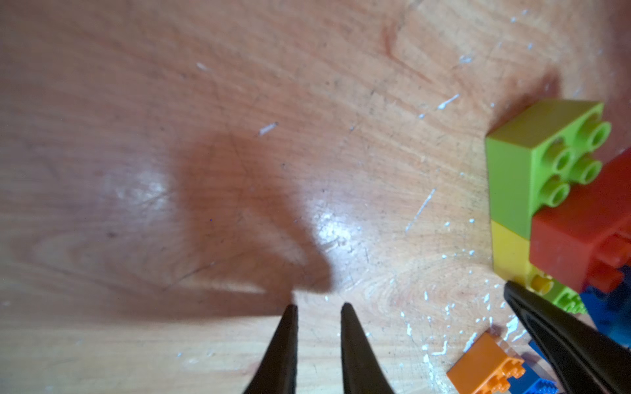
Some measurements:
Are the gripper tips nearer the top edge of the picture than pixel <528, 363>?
yes

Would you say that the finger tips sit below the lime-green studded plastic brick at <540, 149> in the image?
yes

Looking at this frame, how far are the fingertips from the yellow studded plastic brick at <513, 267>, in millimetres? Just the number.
117

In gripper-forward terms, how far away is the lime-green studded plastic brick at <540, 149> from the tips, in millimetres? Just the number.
17

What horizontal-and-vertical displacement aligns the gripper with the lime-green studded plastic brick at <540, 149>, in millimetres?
82 to the right; 64 up

